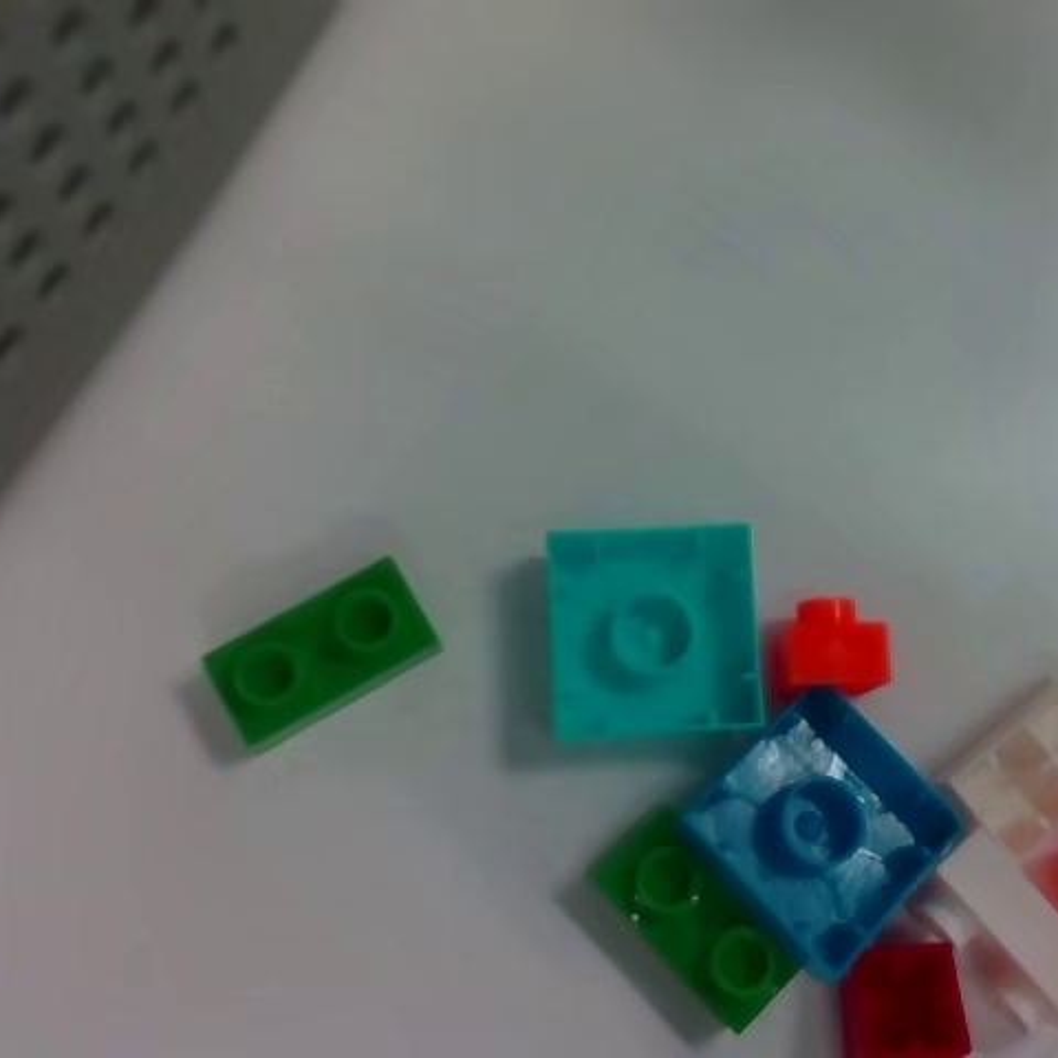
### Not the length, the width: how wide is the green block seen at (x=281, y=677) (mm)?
16

